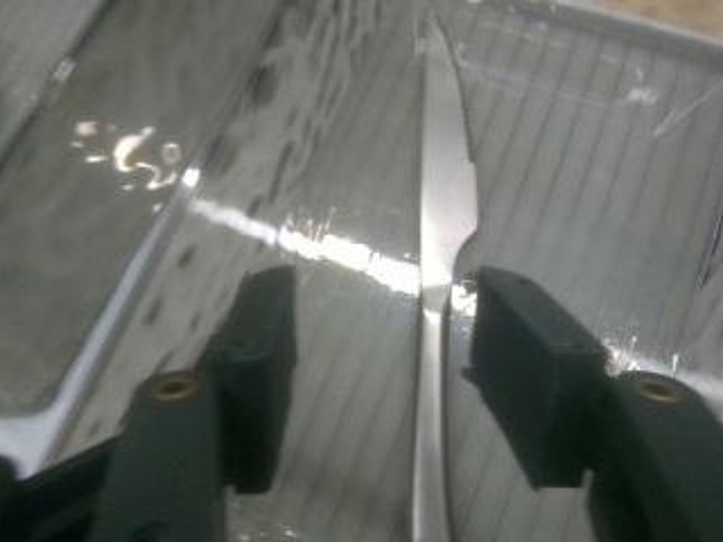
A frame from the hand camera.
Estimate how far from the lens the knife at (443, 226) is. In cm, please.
About 18.8 cm
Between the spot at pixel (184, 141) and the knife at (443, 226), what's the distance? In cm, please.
About 10.6 cm
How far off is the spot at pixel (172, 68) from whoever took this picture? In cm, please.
About 16.5 cm
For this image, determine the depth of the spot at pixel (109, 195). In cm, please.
About 16.2 cm
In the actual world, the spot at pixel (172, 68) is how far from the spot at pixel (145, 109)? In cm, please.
About 1.7 cm
